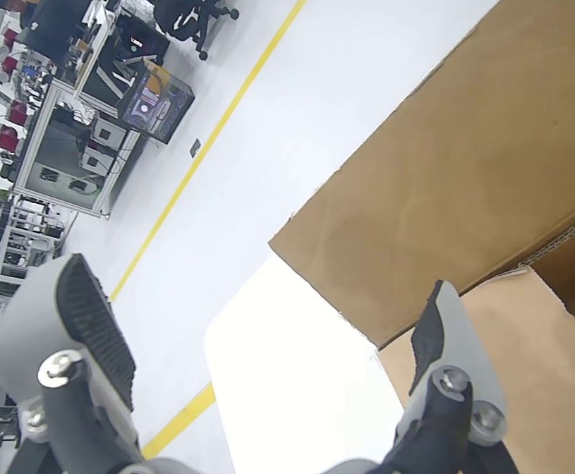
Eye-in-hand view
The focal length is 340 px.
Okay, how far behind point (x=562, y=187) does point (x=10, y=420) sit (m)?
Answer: 3.38
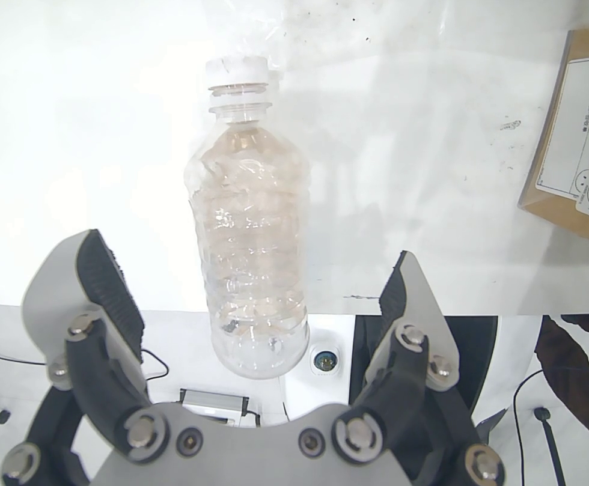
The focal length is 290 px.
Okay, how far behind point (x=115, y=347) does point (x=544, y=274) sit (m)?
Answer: 0.17
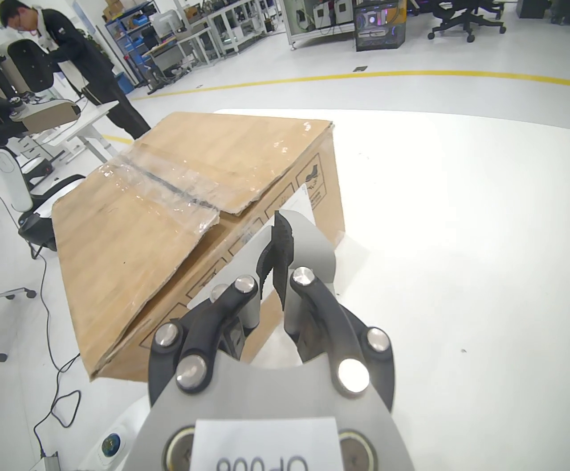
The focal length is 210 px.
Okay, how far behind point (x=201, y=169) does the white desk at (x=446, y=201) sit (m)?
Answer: 0.08
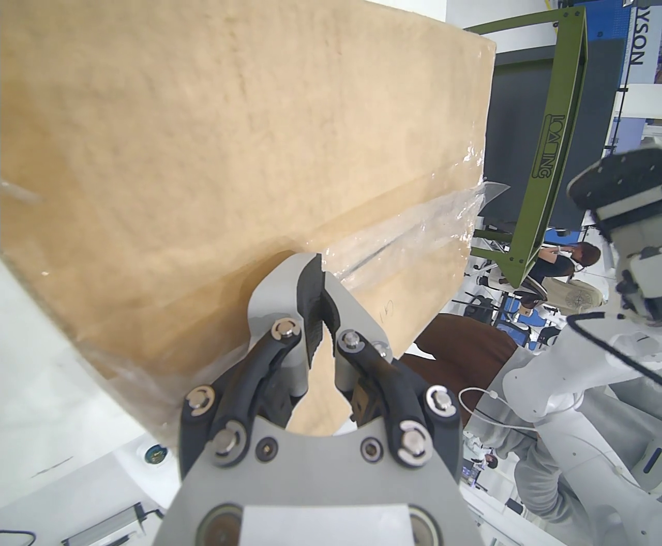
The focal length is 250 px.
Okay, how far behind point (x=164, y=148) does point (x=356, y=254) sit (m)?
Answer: 0.09
